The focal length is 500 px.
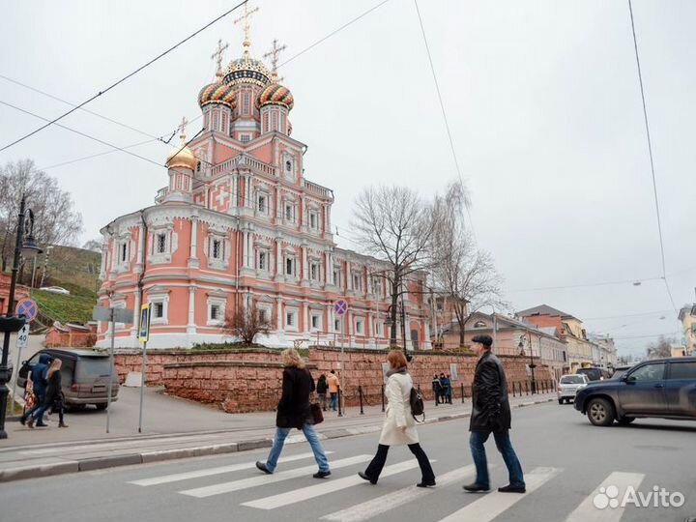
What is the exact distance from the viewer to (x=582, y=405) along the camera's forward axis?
46.4ft

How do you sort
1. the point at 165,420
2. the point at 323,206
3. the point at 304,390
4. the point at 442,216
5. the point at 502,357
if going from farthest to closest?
the point at 323,206, the point at 502,357, the point at 442,216, the point at 165,420, the point at 304,390

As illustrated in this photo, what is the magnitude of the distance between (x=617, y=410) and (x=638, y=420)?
377 centimetres

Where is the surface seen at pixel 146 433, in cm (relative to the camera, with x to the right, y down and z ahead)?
(-508, 435, 1260)

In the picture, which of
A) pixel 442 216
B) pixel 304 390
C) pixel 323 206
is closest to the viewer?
pixel 304 390

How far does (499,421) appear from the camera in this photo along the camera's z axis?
591cm

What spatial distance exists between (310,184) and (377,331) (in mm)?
17244

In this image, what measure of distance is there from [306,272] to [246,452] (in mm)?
36072

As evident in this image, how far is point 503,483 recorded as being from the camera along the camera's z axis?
6.62m

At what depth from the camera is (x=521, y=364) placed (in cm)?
4756

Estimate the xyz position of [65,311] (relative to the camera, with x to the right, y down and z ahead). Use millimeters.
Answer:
(-28888, 5185, 51062)

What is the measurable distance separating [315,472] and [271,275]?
36506 mm

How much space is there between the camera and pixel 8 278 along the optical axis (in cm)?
3825

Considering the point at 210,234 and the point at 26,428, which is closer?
the point at 26,428

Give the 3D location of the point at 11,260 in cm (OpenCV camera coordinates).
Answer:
(-4122, -6, 6116)

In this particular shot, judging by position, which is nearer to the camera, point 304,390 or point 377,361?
point 304,390

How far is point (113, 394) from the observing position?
16984mm

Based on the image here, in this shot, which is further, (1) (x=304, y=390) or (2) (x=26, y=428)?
(2) (x=26, y=428)

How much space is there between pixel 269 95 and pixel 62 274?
4954 centimetres

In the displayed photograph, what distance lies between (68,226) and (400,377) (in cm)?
6707

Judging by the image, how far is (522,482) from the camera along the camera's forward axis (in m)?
5.92

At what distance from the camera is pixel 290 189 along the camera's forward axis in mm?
47344

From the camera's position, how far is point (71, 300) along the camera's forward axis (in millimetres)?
57500
